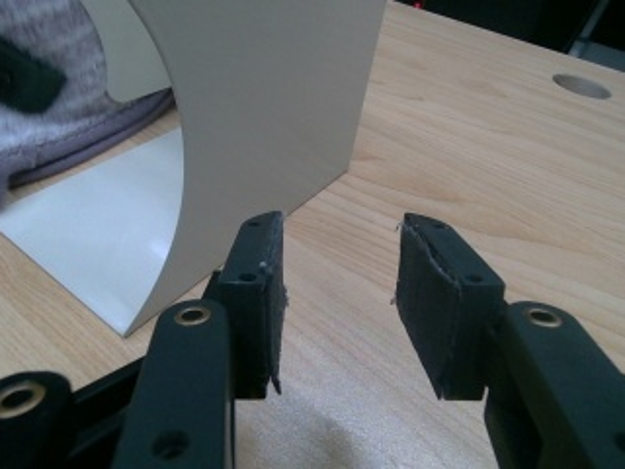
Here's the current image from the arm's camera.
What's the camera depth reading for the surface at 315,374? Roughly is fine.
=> About 0.13 meters
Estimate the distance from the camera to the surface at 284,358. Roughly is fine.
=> About 0.14 meters
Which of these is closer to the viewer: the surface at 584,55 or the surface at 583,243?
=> The surface at 583,243
